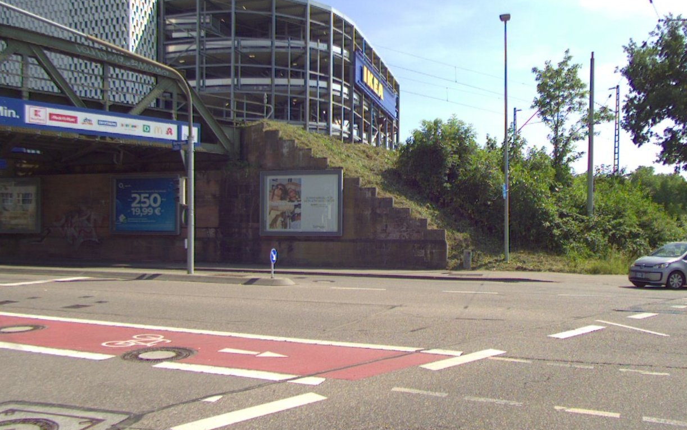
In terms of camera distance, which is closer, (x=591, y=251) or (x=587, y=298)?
(x=587, y=298)

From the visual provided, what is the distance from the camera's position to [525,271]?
853 inches

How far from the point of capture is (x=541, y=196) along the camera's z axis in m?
25.4

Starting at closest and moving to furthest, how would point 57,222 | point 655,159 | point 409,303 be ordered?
1. point 409,303
2. point 57,222
3. point 655,159

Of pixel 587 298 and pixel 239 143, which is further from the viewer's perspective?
pixel 239 143

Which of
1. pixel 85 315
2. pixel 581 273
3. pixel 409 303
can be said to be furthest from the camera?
pixel 581 273

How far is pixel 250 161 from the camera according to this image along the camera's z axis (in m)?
26.6

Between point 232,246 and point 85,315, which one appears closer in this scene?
point 85,315

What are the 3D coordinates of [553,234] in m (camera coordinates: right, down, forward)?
(9.40, 0.86, 24.88)

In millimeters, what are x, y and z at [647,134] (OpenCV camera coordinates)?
(23389, -5927, 42827)

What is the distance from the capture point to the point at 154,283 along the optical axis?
52.9ft

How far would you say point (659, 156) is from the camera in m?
47.0

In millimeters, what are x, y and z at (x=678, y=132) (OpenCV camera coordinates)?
(22838, -5398, 37855)

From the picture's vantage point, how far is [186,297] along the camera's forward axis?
12778 millimetres

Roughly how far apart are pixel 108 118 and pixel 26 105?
9.46 feet

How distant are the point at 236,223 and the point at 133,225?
5.40 meters

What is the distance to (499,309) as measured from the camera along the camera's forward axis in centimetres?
1073

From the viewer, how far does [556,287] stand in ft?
52.5

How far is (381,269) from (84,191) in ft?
53.5

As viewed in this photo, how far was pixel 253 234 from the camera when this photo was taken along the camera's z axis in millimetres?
25737

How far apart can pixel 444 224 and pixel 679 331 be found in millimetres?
15790

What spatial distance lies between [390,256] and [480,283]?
688cm

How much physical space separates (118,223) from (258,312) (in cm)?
1989
